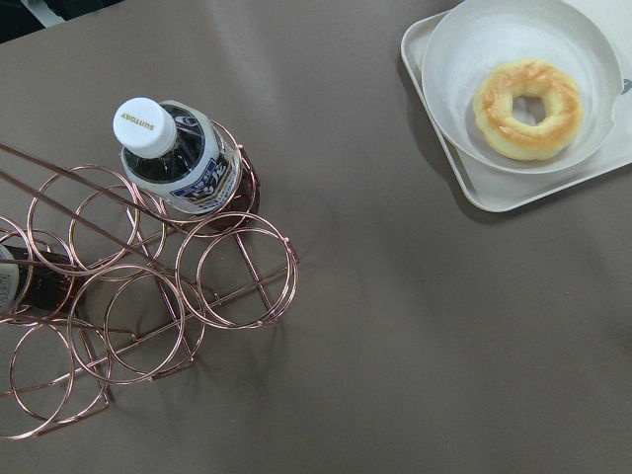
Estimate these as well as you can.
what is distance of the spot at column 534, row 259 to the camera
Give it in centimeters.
Looks like 44.7 cm.
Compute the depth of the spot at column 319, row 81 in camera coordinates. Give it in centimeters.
Maybe 48.6 cm.
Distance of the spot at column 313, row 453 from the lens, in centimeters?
I'd estimate 42.0 cm.
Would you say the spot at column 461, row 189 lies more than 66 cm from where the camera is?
Nope
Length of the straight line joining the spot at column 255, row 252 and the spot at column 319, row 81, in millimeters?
About 193 mm, straight-line.
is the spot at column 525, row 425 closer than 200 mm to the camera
Nope
